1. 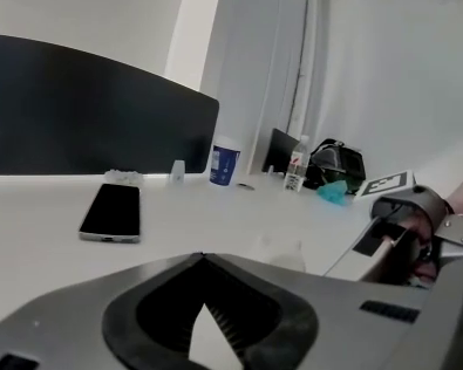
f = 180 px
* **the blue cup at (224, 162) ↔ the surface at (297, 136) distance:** 1112 millimeters
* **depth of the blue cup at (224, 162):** 483 millimeters
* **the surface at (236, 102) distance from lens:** 757 millimeters
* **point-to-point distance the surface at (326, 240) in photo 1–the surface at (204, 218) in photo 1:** 247 millimeters
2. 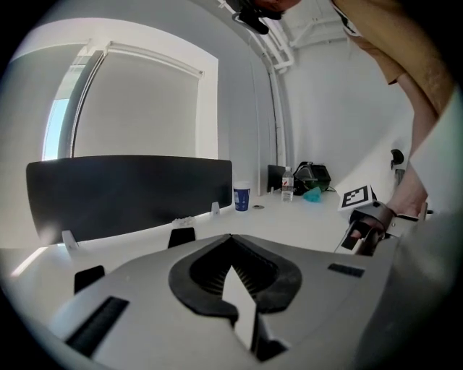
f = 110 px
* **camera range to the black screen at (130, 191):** 250 millimeters
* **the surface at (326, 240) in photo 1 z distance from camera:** 339 millimeters
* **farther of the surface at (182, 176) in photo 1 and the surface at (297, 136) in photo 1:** the surface at (297, 136) in photo 1
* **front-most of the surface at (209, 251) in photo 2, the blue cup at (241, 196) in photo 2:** the surface at (209, 251) in photo 2
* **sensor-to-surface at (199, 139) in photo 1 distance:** 496 millimeters
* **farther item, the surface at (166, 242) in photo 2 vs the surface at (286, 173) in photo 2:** the surface at (286, 173) in photo 2
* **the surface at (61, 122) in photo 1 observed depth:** 211 millimeters
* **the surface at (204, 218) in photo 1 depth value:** 301 millimeters
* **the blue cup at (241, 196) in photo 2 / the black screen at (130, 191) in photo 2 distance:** 413 millimeters
